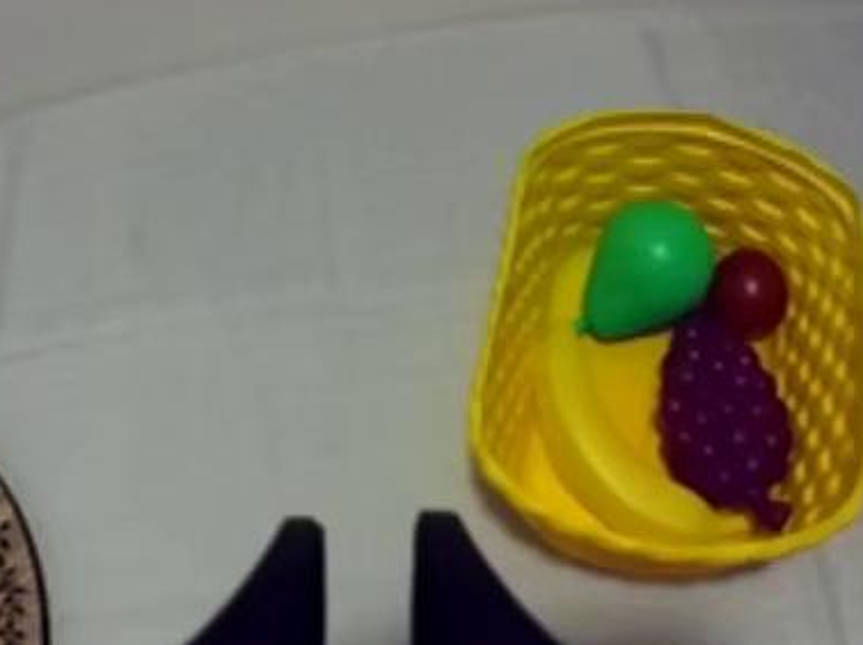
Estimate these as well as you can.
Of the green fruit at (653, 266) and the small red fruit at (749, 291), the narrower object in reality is the small red fruit.
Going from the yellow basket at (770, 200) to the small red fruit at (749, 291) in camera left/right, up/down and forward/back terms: 1.4cm to the left, 4.9cm down and 0.1cm back.
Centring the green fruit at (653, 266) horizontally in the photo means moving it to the left.
